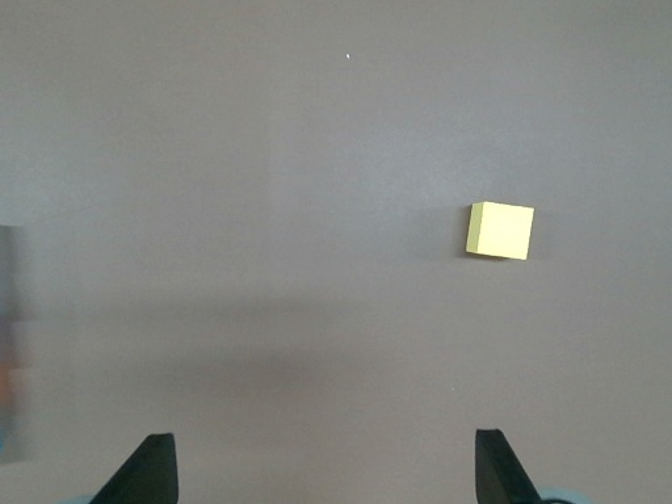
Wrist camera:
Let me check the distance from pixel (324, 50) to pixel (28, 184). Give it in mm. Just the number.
414
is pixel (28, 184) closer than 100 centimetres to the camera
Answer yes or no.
yes
